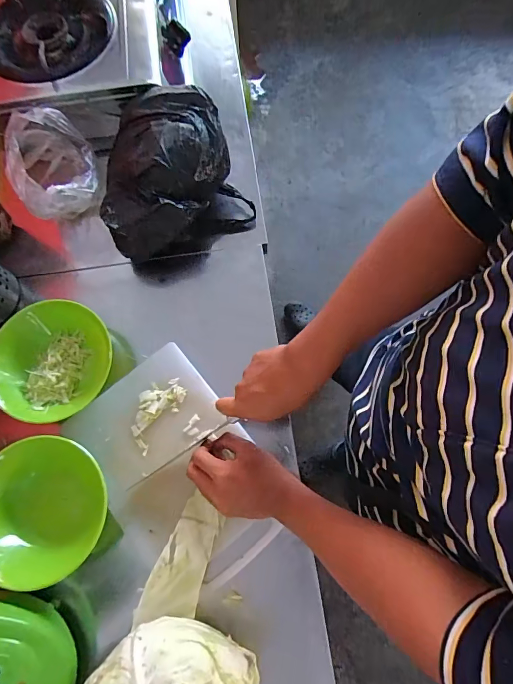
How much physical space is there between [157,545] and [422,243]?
1.557ft

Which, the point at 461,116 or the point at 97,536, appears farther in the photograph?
the point at 461,116

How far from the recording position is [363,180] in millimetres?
1534

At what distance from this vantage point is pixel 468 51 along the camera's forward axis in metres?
1.734

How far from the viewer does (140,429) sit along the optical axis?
0.526 meters

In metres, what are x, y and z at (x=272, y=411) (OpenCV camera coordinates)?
(0.019, 0.083, 0.442)

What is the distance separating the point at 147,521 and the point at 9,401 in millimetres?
244

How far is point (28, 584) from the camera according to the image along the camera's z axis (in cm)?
42.7

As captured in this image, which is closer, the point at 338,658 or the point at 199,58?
the point at 199,58

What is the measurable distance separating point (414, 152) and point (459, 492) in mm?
1621

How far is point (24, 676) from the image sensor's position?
1.296 feet

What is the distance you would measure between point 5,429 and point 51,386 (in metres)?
0.122

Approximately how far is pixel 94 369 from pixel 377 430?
16.03 inches

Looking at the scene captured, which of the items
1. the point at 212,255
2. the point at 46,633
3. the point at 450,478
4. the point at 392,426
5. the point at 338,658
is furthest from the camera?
the point at 338,658

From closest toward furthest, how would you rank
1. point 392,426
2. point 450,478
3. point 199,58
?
point 450,478 < point 392,426 < point 199,58

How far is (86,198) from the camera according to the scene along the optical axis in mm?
569

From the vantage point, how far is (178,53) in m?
0.661

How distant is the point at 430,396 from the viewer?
31.6cm

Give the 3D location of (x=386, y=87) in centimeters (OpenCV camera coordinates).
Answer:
(55.0, -107.9, 162.8)

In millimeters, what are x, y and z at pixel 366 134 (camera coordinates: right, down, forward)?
(451, -849, 1568)

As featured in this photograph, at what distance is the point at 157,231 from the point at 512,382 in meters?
0.486

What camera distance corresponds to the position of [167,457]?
519mm

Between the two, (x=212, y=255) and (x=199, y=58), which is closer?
(x=212, y=255)
